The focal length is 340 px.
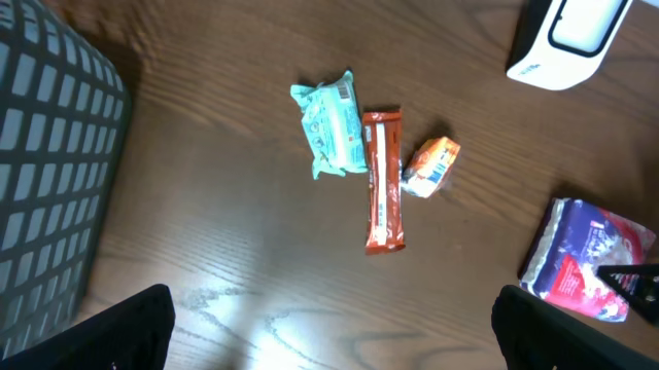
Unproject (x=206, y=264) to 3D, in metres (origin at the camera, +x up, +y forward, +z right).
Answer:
(-0.100, 0.418, -0.157)

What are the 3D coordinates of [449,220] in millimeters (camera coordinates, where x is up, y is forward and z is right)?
(-48, 449, 158)

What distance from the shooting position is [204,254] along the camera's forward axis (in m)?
0.417

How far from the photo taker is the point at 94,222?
0.379 m

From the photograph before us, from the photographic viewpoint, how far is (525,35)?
0.418 metres

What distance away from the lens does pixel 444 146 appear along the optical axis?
1.275 feet

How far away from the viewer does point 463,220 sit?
1.481ft

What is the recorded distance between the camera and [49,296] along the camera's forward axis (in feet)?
1.049

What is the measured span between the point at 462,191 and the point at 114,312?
0.438 m

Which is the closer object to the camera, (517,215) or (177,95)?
(177,95)

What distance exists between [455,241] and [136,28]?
483mm

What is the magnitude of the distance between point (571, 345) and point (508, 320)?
0.023 meters

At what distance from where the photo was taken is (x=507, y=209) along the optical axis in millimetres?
457

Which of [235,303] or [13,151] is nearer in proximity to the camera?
[13,151]

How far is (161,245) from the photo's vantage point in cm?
41.1

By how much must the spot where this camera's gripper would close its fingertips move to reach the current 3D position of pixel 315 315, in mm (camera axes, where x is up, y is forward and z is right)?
(-137, 342, -20)

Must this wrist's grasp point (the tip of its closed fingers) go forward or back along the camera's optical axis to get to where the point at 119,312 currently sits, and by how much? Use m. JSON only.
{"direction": "back", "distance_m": 0.020}

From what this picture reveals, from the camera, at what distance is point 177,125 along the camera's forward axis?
40.6 cm

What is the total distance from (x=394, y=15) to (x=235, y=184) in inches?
11.67

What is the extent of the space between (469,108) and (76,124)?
0.435 meters

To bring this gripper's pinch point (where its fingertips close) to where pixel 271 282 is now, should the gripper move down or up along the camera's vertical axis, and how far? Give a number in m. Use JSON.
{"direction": "down", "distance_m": 0.091}

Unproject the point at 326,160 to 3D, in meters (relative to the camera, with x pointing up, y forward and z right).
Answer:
(0.030, 0.414, -0.006)

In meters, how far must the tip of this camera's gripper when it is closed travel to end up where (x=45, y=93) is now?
0.259

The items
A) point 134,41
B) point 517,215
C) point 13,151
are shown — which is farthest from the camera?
point 517,215

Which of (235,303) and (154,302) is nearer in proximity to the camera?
(154,302)

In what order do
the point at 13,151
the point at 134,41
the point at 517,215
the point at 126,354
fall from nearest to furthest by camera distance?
the point at 126,354, the point at 13,151, the point at 134,41, the point at 517,215

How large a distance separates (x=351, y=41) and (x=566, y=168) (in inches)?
13.58
